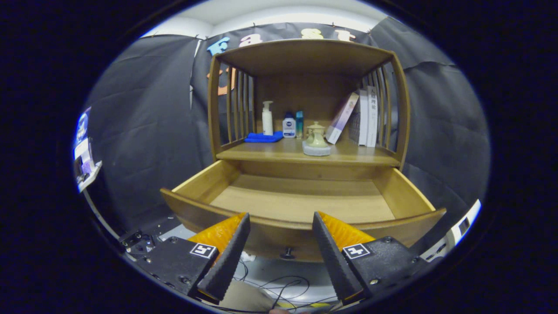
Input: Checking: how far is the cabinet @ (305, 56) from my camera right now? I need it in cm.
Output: 35.2
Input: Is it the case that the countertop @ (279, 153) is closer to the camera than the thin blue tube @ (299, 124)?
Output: yes
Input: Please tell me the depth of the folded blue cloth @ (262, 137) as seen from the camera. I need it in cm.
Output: 55.8
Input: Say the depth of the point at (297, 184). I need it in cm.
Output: 43.9
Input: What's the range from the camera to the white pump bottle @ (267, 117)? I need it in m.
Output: 0.589
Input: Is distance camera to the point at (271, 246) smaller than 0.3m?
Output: yes
